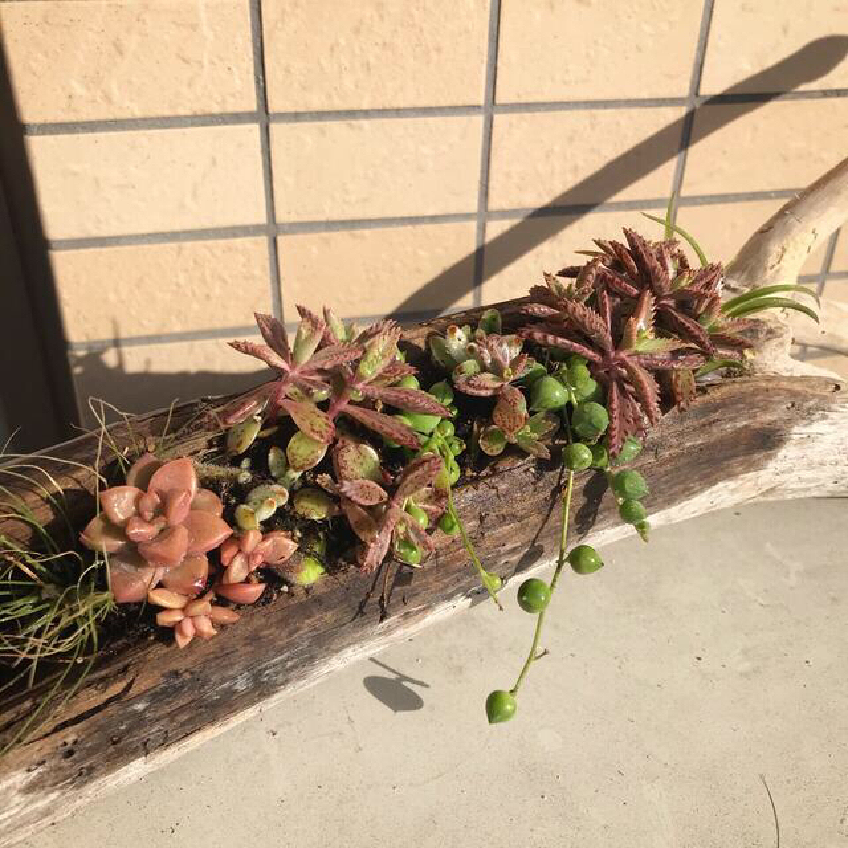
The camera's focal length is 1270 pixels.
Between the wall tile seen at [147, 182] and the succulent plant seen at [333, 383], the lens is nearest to the succulent plant.
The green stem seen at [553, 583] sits 18.7 inches from the camera.
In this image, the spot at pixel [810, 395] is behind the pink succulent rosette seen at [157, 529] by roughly 4.3 inches.
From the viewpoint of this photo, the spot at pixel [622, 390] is 18.9 inches away.
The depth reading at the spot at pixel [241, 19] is 20.9 inches.
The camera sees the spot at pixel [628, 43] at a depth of 23.0 inches.
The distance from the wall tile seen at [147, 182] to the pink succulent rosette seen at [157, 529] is 7.6 inches.
